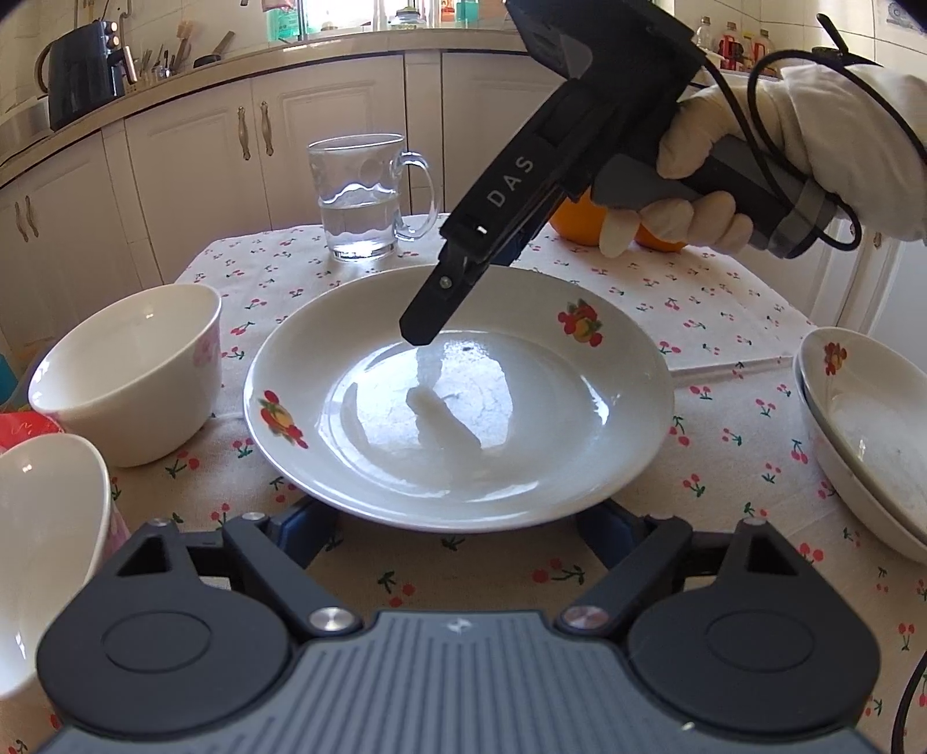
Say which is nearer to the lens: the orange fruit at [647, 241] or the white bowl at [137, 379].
The nearer one is the white bowl.
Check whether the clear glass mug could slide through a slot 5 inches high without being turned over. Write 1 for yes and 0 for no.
1
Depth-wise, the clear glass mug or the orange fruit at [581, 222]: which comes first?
The clear glass mug is nearer.
